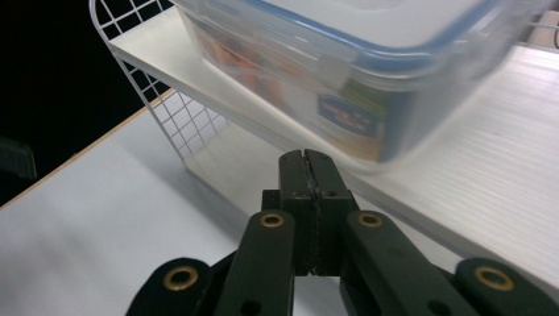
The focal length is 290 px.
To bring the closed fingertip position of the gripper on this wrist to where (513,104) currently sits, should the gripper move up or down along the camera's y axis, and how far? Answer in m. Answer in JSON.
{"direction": "up", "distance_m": 0.036}

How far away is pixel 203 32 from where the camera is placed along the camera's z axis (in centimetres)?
20.0

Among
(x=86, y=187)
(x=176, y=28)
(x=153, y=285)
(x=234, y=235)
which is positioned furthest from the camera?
(x=86, y=187)

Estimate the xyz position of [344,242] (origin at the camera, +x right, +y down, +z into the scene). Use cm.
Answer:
(1.7, 2.1, 7.2)

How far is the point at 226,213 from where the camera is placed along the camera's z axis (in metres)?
0.372

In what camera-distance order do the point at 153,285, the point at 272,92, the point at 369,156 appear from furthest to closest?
the point at 272,92
the point at 369,156
the point at 153,285

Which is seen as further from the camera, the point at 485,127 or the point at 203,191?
the point at 203,191

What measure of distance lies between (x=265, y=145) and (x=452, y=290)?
37.5 centimetres

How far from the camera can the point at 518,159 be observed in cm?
13.9

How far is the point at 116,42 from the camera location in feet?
0.885

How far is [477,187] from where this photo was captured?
0.436 ft

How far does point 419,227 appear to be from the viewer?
0.443 feet

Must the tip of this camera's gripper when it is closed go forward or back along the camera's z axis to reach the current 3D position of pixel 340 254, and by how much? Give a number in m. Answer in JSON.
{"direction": "back", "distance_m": 0.034}

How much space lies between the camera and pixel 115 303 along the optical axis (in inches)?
12.69

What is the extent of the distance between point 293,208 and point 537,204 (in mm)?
117

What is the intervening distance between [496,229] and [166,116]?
0.492 metres

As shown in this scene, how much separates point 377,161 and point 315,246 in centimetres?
8.1

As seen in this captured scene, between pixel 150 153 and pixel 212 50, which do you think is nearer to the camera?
pixel 212 50

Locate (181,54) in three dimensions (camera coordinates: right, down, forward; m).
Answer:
(-0.082, -0.087, 0.241)

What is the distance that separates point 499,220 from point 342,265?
8.9cm

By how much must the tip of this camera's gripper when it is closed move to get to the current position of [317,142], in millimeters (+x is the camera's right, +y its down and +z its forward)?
(13, -15, 51)

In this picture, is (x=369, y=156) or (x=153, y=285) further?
(x=369, y=156)

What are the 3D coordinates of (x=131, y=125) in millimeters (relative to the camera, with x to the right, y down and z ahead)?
(-261, -56, 505)

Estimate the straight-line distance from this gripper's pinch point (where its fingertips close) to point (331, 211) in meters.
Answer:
0.036

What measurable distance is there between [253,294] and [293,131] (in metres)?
0.128

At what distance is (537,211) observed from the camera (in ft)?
0.401

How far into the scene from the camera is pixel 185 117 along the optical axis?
49.0 centimetres
